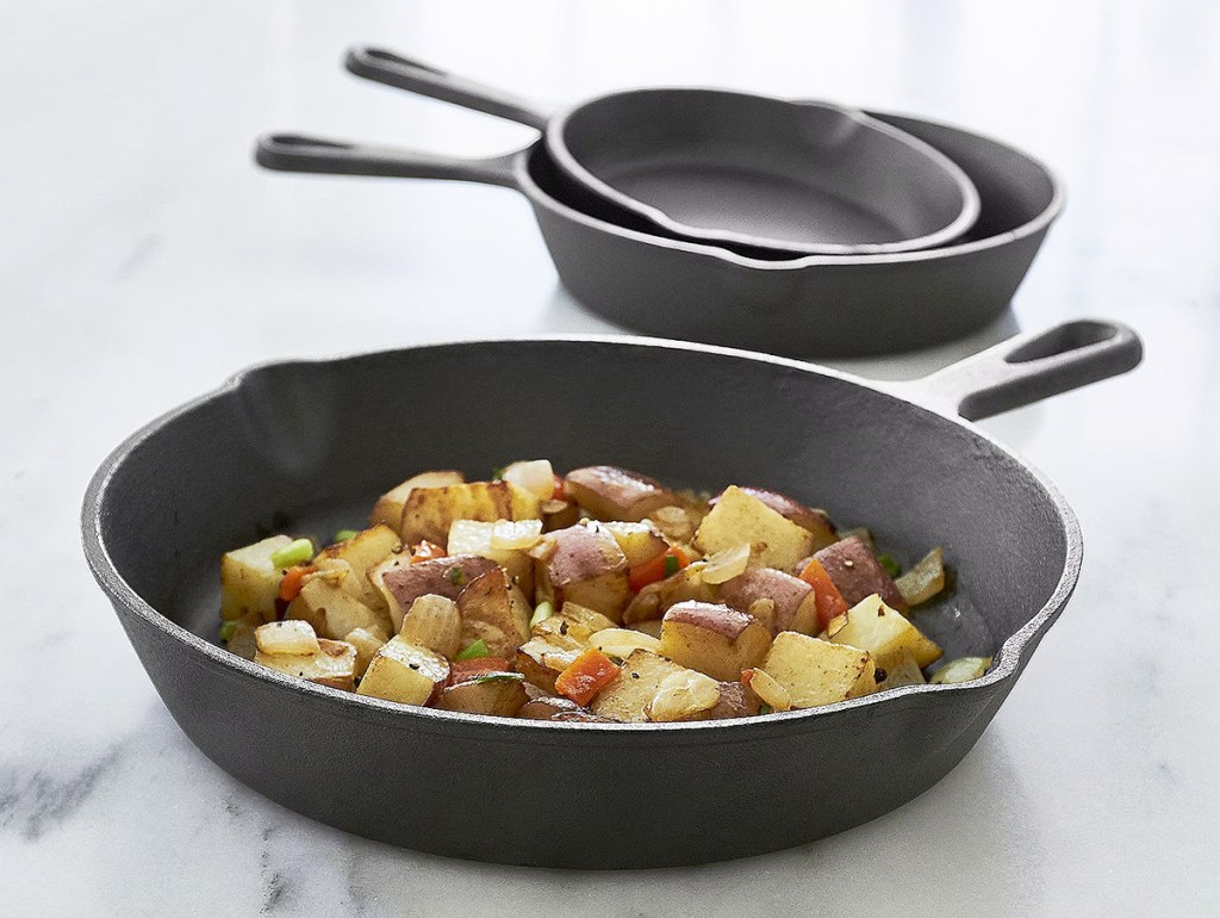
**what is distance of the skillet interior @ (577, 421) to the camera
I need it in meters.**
about 0.700 m

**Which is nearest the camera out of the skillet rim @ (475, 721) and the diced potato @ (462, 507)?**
the skillet rim

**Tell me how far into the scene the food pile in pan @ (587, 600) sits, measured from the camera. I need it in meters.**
about 0.609 m

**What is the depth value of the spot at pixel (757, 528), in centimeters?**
about 63.1 cm

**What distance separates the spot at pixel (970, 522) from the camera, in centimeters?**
about 64.2 cm

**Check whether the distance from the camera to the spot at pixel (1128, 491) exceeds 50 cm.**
yes

